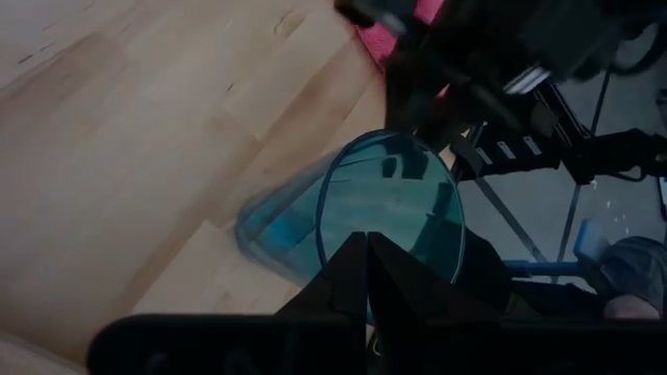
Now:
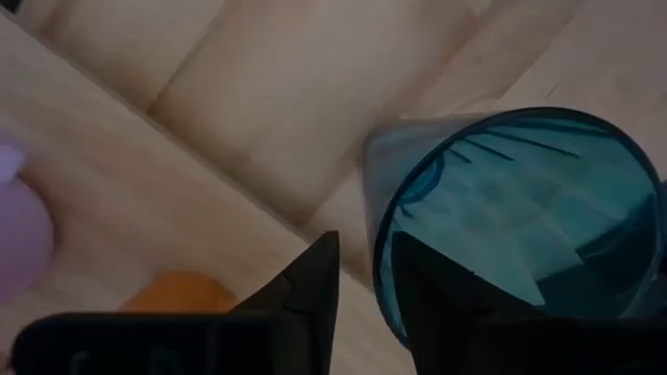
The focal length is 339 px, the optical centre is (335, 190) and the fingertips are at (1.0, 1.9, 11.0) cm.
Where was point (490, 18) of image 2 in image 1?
[269, 138]
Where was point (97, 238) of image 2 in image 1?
out of view
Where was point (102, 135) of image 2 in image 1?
out of view
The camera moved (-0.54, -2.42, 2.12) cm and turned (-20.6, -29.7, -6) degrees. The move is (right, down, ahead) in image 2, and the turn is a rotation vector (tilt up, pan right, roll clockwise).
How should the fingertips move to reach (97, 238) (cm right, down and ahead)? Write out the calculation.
In image 1: out of view, so can't triangulate
Estimated depth ≈ 21.3 cm
Right of the camera ≈ -15.2 cm
Down from the camera ≈ 3.0 cm
From the fingertips = (right, down, depth) − fingertips = (-15.2, 3.0, 21.3) − (1.0, 1.9, 11.0) = (-16.2, 1.1, 10.3) cm
Between the fingers? no
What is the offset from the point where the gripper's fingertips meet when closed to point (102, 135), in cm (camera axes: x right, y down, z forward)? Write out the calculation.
In image 1: out of view, so can't triangulate
Estimated depth ≈ 19.5 cm
Right of the camera ≈ -13.6 cm
Down from the camera ≈ -3.2 cm
From the fingertips = (right, down, depth) − fingertips = (-13.6, -3.2, 19.5) − (1.0, 1.9, 11.0) = (-14.6, -5.1, 8.5) cm
Between the fingers? no
